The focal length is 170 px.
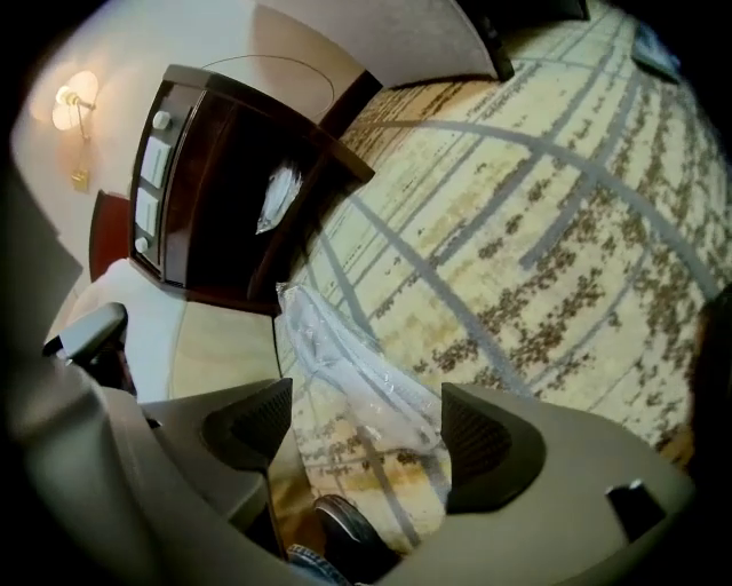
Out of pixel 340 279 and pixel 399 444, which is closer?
pixel 399 444

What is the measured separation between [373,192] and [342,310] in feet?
0.808

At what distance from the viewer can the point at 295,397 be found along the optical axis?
37.7cm

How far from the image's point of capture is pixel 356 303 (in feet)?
0.945

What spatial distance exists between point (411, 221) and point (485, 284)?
0.467 ft

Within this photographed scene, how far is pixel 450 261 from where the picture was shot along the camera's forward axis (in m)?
0.188

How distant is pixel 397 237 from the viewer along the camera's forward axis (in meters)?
0.253

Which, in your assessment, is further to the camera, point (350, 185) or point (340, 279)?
point (350, 185)

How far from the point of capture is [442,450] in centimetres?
14.5

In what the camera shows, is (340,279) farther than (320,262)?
No

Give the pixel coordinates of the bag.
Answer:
(350, 359)

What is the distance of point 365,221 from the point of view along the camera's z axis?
0.319 m

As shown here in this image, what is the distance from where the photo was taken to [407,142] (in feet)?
0.927

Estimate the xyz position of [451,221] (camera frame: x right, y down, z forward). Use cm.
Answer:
(10.5, -9.6, 19.5)

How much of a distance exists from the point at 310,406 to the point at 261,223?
0.409 m

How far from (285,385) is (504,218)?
24.0 cm

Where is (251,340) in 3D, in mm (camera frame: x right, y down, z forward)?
(-344, 126, 447)

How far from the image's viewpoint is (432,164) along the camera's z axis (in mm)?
229
